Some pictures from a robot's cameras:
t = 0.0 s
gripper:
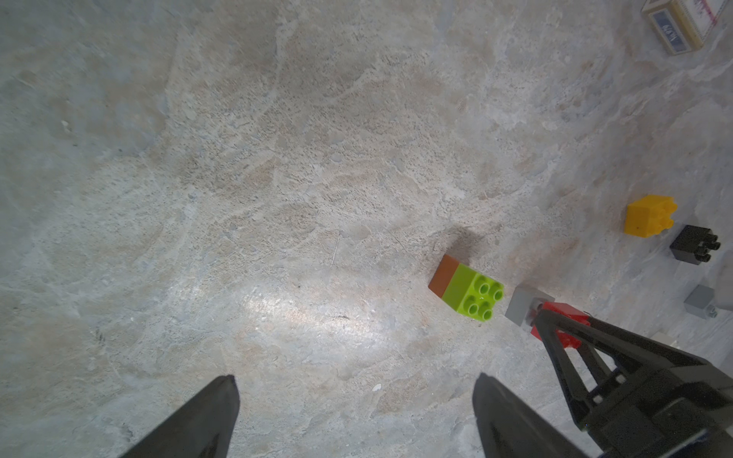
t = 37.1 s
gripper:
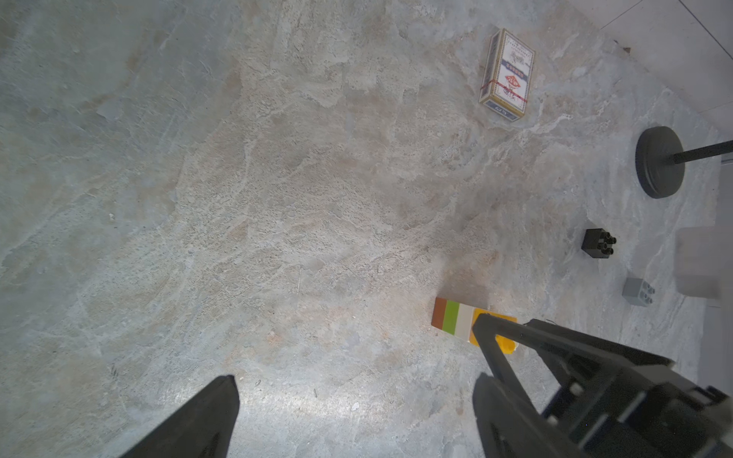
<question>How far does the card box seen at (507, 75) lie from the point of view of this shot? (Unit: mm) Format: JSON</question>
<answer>{"estimate_mm": 307}</answer>
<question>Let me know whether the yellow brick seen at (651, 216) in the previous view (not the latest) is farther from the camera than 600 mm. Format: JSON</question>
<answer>{"estimate": false}</answer>
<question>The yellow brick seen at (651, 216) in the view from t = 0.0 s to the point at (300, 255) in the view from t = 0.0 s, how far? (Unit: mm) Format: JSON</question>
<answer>{"estimate_mm": 337}</answer>
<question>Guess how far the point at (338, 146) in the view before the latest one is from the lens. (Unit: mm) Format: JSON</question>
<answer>{"estimate_mm": 163}</answer>
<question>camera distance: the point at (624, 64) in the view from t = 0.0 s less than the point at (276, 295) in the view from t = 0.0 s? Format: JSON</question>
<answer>{"estimate": false}</answer>
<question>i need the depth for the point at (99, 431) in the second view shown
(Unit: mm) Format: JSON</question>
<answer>{"estimate_mm": 191}</answer>
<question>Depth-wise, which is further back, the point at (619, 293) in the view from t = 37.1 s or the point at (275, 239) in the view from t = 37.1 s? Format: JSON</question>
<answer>{"estimate": "point at (619, 293) in the view from t = 37.1 s"}</answer>
